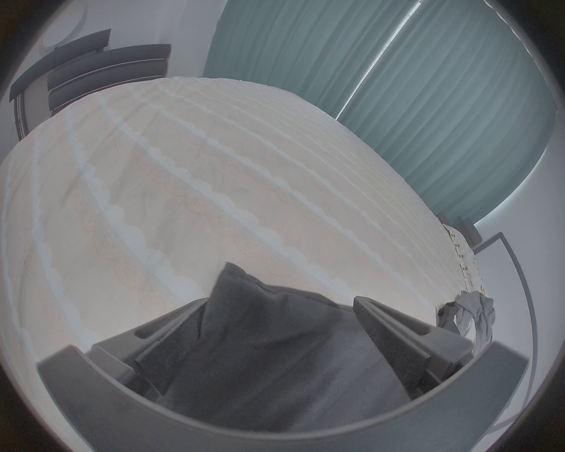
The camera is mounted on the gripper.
Q1. Depth reading at the surface at 302,171? Answer in centimetres.
A1. Approximately 22.9 cm.

Q2. Depth reading at the surface at 334,209? Answer in centimetres.
A2. Approximately 21.0 cm.

Q3. Depth reading at the surface at 379,201? Answer in centimetres.
A3. Approximately 31.9 cm.

Q4. Depth reading at the surface at 315,285? Answer in centimetres.
A4. Approximately 13.1 cm.

